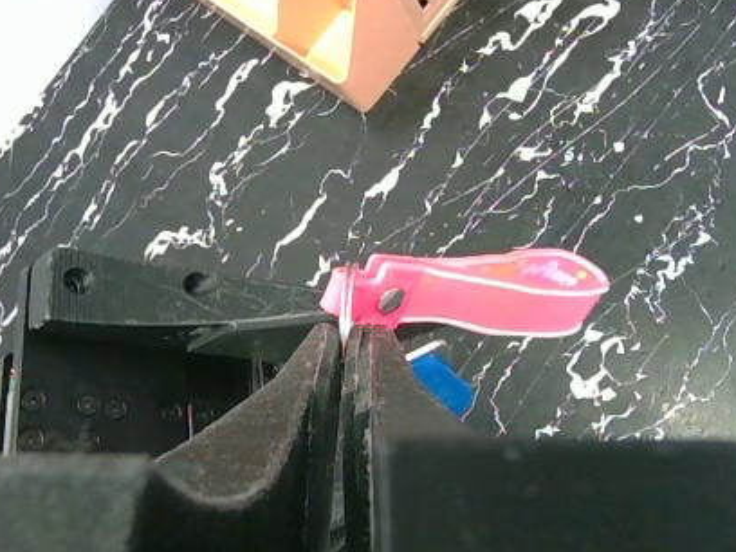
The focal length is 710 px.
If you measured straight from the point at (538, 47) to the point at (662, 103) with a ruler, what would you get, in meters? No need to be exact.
About 0.09m.
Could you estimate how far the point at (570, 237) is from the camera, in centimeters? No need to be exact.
About 42cm.
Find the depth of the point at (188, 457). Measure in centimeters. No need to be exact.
About 8cm.
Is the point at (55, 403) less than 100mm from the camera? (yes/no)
No.
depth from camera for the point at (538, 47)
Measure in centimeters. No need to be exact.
About 47cm.
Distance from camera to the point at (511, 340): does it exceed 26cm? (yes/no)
Yes.
